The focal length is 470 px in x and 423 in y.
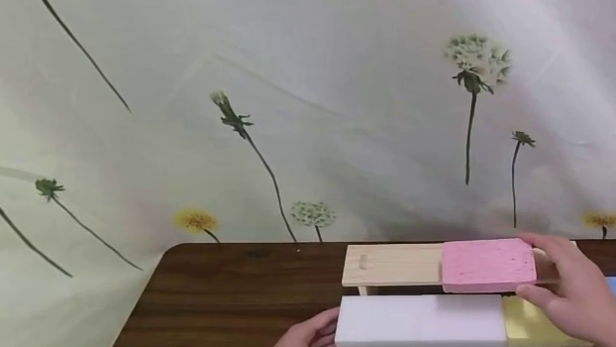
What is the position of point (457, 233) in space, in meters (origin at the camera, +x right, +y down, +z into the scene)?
(0.230, 0.102, 0.718)

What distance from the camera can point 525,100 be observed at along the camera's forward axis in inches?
19.03

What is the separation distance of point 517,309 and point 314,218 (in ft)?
1.112

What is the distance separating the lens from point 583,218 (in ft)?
2.074

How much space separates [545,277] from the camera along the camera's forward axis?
0.493m

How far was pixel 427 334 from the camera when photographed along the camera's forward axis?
1.742 feet

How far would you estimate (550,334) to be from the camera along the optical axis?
49.0 centimetres

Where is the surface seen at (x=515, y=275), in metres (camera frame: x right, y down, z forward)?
(0.218, 0.119, 0.468)

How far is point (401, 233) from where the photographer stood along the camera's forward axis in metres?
0.741

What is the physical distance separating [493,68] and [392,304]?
316mm

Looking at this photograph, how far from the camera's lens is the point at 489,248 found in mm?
503

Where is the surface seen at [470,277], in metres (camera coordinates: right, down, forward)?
(0.172, 0.123, 0.485)

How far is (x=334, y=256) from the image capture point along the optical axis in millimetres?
753

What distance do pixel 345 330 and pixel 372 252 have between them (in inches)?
4.39

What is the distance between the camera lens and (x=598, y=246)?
2.216ft

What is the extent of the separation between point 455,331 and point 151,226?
47.8 centimetres
